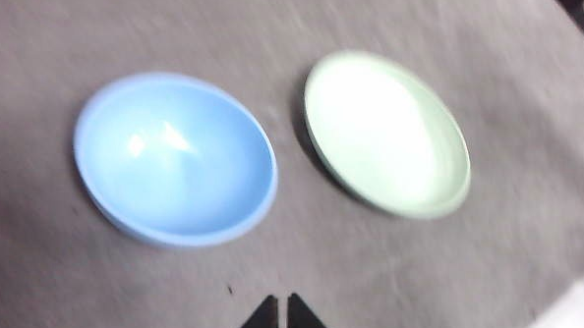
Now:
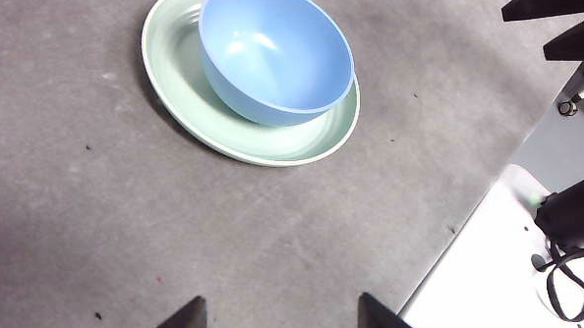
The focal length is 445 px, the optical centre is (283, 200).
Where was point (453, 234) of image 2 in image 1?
[533, 317]
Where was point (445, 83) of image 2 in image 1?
[544, 186]
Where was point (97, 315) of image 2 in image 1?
[231, 287]
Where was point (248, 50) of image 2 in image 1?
[379, 116]
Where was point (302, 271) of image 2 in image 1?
[394, 307]
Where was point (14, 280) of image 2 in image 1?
hidden
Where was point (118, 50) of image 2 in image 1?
[282, 93]
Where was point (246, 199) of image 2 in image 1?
[357, 233]
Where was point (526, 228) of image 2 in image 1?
out of view
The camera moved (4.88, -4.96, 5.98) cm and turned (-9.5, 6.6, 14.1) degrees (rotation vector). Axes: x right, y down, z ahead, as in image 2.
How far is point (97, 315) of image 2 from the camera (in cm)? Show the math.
Same point in image 1: (231, 287)
Lens distortion: small
With the camera's turn undone = (231, 287) rotated by (9.5, -6.6, -14.1) degrees = (194, 230)
Disparity in x = 194 - 97 = 97 px
Pixels from centre = 194 - 283 = -89 px
Depth = (focal length * move right - pixels from centre * move ahead) / disparity = (445 * 4.88 - (-89) * 5.98) / 97 = (2171.6 - (-532.22)) / 97 = 2703.82 / 97 = 27.9 cm
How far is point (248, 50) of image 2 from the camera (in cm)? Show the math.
Same point in image 1: (379, 116)
Lens distortion: small
With the camera's turn undone = (379, 116) rotated by (9.5, -6.6, -14.1) degrees = (297, 23)
Disparity in x = 297 - 248 = 49 px
Pixels from centre = 297 - 283 = 14 px
Depth = (focal length * move right - pixels from centre * move ahead) / disparity = (445 * 4.88 - 14 * 5.98) / 49 = (2171.6 - 83.72) / 49 = 2087.88 / 49 = 42.6 cm
